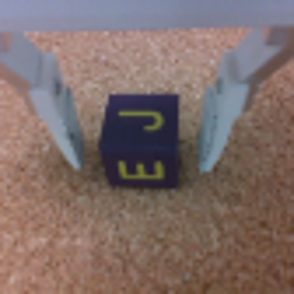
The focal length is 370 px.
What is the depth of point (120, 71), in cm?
24.2
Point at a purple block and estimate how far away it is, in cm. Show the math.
Position in the image: (138, 141)
Edges: (138, 96), (138, 183)
Size in pixels = 183 - 96 = 87 px
True size: about 4.2 cm
Depth = focal length * true size / size in pixels = 370 * 4.2 / 87 = 17.9 cm
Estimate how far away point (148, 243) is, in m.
0.170
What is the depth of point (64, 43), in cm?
26.4
